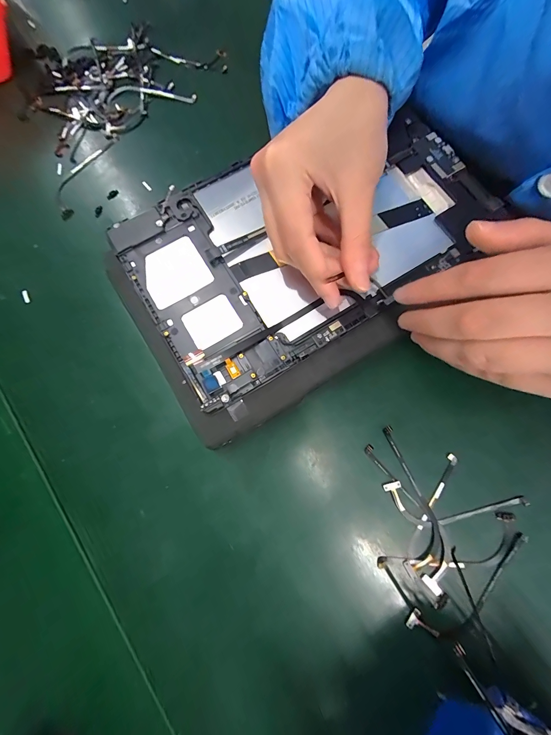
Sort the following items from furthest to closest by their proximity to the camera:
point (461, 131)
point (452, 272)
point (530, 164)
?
point (461, 131)
point (530, 164)
point (452, 272)

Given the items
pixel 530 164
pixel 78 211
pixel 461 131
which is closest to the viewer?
pixel 530 164

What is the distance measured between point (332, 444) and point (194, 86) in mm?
334

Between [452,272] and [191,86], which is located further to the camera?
[191,86]

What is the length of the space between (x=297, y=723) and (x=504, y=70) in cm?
39.5

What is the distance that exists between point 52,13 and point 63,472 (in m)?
0.448

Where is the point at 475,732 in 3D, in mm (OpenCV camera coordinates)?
(85, 155, 132)

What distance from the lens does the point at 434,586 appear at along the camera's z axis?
182 mm

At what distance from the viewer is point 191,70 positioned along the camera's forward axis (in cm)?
28.3

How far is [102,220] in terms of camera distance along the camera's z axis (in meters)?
0.253

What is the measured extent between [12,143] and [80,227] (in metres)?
0.112

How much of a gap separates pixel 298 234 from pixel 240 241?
0.060 metres

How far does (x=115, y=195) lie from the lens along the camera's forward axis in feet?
0.848

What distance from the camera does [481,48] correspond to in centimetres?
19.1

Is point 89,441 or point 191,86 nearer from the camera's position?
point 89,441

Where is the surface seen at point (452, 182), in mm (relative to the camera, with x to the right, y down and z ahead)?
(125, -130, 218)

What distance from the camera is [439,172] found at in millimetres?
220

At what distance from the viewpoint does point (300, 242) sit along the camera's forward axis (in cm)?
16.8

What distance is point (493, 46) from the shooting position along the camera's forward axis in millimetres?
185

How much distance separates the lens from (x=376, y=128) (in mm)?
167

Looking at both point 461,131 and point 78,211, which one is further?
point 78,211

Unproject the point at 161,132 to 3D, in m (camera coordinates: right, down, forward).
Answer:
(-0.101, -0.207, 0.274)

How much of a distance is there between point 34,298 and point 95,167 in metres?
0.125
